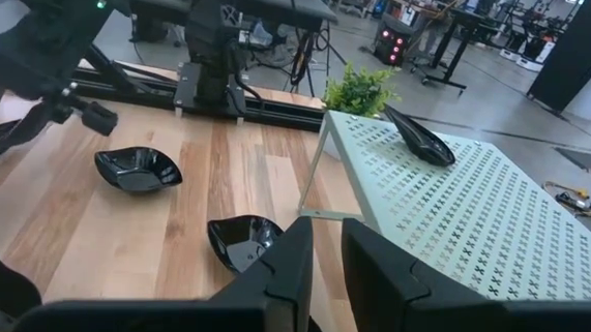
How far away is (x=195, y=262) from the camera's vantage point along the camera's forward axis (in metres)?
0.350

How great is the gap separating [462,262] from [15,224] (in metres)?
0.406

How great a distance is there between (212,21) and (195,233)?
33.9 centimetres

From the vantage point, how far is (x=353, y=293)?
0.091 meters

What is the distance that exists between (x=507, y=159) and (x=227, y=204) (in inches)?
13.96

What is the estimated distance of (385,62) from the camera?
437.2 centimetres

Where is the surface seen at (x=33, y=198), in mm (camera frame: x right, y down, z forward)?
(-286, 35, 364)

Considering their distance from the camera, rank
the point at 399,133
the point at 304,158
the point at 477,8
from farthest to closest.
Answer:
1. the point at 477,8
2. the point at 304,158
3. the point at 399,133

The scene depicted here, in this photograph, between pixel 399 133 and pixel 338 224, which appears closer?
pixel 399 133

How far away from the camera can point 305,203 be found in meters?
0.482

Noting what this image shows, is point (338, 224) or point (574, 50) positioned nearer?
point (338, 224)

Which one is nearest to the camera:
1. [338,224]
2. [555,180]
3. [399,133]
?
[399,133]

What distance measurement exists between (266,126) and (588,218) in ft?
10.537

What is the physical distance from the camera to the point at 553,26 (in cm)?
457.1

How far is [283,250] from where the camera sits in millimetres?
80

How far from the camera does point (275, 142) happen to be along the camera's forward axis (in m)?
0.607

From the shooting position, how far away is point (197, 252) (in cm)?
36.1

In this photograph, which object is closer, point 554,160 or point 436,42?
point 554,160

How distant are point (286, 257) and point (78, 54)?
14.64 inches

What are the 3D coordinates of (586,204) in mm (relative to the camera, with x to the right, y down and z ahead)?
(2425, 319, 2768)

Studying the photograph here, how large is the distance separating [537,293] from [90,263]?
14.58 inches

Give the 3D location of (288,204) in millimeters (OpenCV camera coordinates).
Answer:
(-10, 54, 471)

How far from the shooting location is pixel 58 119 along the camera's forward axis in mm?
364
